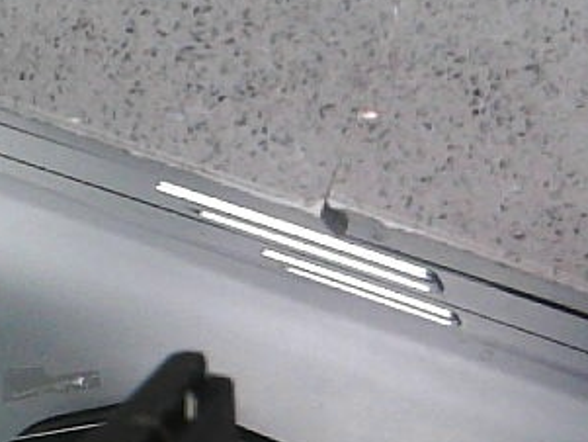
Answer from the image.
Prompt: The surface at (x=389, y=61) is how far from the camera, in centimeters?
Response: Its depth is about 26.2 centimeters.

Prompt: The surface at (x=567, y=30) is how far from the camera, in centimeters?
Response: Its depth is about 25.3 centimeters.

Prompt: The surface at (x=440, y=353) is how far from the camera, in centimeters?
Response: Its depth is about 117.1 centimeters.

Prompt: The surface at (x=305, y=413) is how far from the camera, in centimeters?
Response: Its depth is about 119.6 centimeters.

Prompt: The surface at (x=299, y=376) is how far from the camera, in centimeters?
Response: Its depth is about 120.4 centimeters.

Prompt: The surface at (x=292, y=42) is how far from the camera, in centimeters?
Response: Its depth is about 26.9 centimeters.

